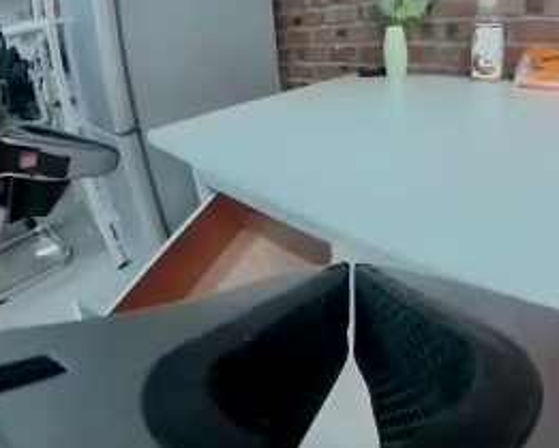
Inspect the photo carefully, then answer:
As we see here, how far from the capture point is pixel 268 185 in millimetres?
305

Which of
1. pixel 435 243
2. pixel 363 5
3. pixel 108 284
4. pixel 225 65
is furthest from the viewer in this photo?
pixel 108 284

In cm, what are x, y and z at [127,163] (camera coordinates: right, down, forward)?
(-37.3, -12.8, 78.2)

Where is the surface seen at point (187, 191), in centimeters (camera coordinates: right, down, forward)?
(-25.7, -8.2, 92.3)

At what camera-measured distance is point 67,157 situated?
0.255 meters

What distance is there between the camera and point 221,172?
346mm

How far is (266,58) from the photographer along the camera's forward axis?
3.078ft

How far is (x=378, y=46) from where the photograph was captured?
742mm

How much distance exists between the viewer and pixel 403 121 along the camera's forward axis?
0.405 meters

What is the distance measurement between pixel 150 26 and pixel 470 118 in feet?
2.386

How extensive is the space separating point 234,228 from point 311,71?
2.036 feet

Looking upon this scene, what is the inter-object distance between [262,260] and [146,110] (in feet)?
1.558

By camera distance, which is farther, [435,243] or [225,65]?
[225,65]

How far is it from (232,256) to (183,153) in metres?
0.253

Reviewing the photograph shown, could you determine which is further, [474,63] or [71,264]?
[71,264]

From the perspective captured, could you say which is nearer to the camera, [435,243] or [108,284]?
[435,243]

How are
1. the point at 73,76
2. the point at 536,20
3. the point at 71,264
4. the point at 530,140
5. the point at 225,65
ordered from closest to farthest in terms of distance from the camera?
the point at 530,140
the point at 536,20
the point at 225,65
the point at 73,76
the point at 71,264

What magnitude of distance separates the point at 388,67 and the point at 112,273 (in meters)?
1.347

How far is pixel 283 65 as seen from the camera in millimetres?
1048

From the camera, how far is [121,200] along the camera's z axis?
982 millimetres

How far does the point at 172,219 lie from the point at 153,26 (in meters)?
0.502

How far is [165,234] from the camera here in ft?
3.036

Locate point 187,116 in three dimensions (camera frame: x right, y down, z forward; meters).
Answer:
(-0.253, -0.270, 0.837)
